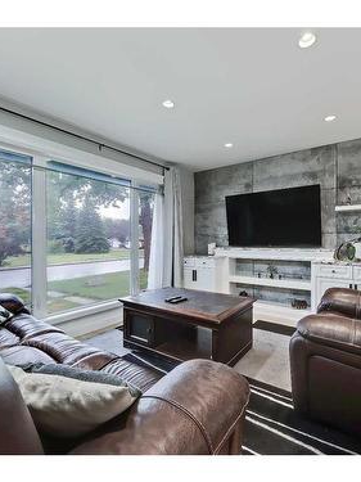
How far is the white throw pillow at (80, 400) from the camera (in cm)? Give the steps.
Opposite edges: (8, 369), (139, 394)
Actual size ≈ 32.0 cm
Size in the image = √((139 - 8)² + (394 - 369)²) = 133 px
Focal length ≈ 250 px
Distance = focal length · actual size / size in the image = 250 · 32.0 / 133 = 60.2 cm
